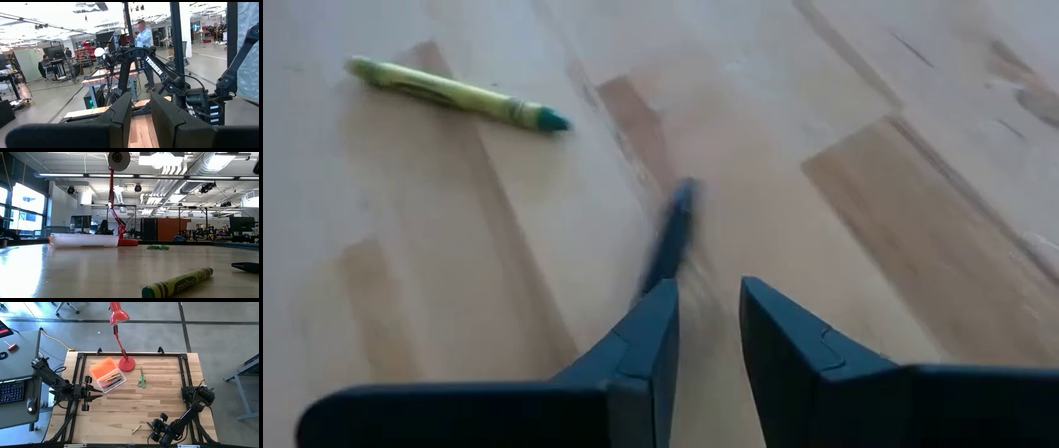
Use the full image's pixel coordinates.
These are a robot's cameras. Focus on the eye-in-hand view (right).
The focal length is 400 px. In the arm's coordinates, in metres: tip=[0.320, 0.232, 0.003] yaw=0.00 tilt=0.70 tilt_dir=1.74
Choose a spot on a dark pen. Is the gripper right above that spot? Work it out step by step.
Dark pen: at (672, 236)
Where the gripper would land: (710, 301)
Offset right in the picture ≈ -0.011 m
Offset up in the picture ≈ 0.018 m
Picture right, in the arm's axes = (cos(yaw), sin(yaw)) = (cos(0.00), sin(0.00)) = (1.000, 0.000)
Picture up, in the arm's axes = (-sin(yaw), cos(yaw)) = (0.000, 1.000)
Move = offset right · picture right + offset up · picture up = -0.011 · (1.000, 0.000) + 0.018 · (0.000, 1.000) = (-0.011, 0.018) m
Goal = tip + move = (0.320, 0.232) + (-0.011, 0.018) = (0.309, 0.250) m
Distance to move = √((-0.011)² + 0.018²) = 0.021 m
Lined up (within 0.02 m)? 0.021 ≥ 0.02, so no
